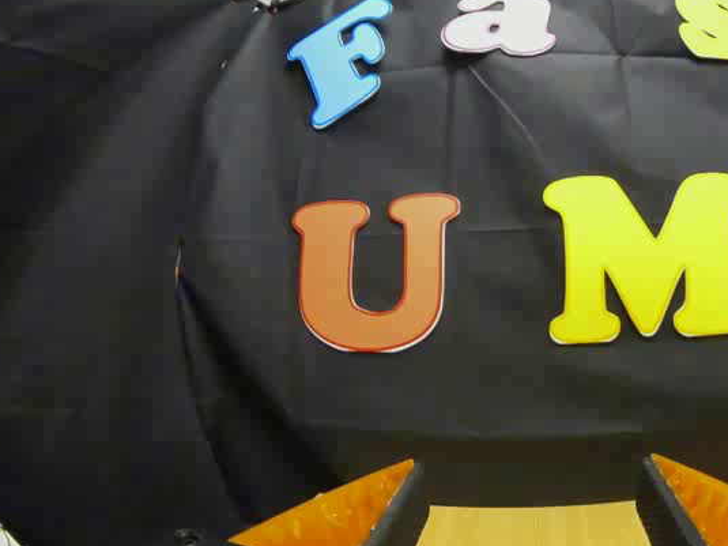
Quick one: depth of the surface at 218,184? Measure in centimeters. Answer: Around 77.5 centimeters.
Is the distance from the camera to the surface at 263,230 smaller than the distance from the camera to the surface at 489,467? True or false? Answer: False.
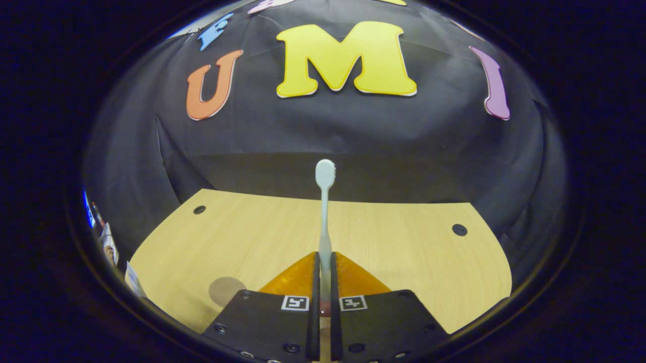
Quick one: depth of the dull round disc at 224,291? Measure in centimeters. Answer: Around 21.2 centimeters.
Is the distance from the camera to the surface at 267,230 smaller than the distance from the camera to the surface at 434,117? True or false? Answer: False.
